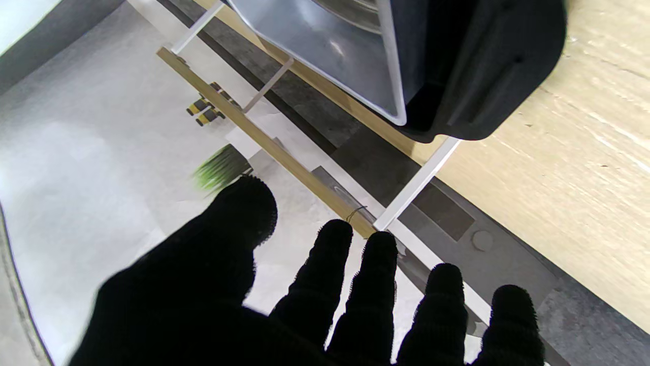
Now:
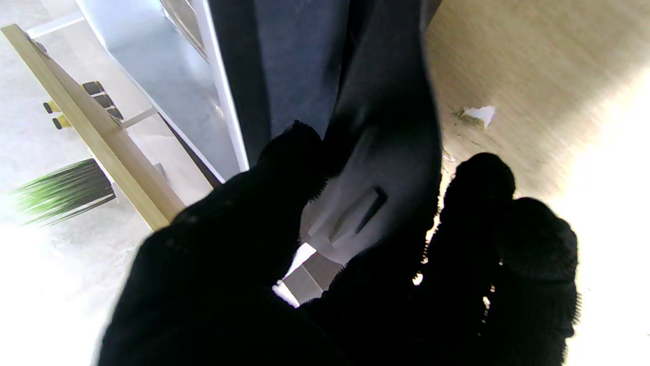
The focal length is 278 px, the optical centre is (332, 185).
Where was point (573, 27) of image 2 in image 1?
out of view
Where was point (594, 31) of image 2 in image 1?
out of view
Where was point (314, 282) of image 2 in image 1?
[431, 217]
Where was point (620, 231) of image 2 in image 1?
out of view
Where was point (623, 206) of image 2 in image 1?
out of view
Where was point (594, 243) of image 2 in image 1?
out of view
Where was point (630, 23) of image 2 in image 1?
out of view
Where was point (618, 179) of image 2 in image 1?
out of view
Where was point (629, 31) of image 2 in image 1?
out of view
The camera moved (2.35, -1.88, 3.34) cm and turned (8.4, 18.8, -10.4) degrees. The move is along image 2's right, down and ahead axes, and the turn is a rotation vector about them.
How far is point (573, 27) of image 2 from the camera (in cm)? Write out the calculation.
Same point in image 1: out of view, so can't triangulate
Depth by eye ≈ 8.0 cm
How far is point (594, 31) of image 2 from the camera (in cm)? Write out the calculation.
Same point in image 1: out of view, so can't triangulate
Depth by eye ≈ 7.8 cm
